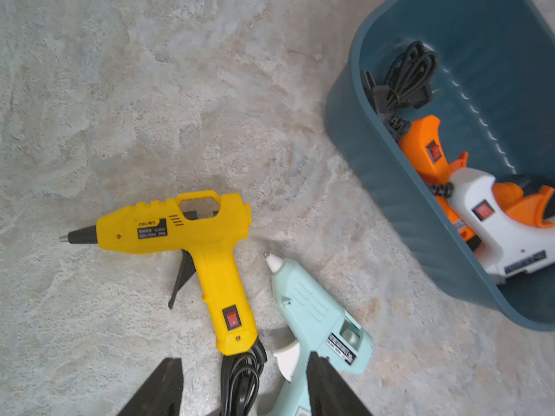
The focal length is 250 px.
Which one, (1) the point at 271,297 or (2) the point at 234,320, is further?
(1) the point at 271,297

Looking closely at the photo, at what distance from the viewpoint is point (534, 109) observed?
0.26 m

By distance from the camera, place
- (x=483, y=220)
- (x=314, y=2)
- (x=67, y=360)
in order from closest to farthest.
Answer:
(x=67, y=360) < (x=483, y=220) < (x=314, y=2)

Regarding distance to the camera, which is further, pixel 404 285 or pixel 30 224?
pixel 404 285

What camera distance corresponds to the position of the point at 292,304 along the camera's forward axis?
0.19 meters

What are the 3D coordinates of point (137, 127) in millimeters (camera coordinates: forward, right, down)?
(192, -112, -60)

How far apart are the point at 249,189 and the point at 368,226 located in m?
0.11

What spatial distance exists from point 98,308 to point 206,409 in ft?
0.36

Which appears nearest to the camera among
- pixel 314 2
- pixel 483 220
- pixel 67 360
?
pixel 67 360

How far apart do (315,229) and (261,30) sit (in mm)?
171

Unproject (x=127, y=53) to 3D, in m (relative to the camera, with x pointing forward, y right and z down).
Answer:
(0.197, -0.122, -0.117)

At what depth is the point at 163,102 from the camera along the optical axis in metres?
0.20

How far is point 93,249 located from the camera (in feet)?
0.57

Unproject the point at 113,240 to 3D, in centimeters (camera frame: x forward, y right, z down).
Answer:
(15.8, -11.2, 2.0)

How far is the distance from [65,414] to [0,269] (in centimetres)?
10.9

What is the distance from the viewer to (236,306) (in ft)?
0.59

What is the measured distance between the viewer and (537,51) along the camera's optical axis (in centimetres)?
23.6

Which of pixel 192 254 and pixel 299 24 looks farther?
pixel 299 24

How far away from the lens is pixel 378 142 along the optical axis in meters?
0.18

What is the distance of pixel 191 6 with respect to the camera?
0.21 metres

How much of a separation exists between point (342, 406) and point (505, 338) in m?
0.28

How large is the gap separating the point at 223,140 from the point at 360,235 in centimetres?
14.3

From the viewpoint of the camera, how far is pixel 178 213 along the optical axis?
0.17 metres
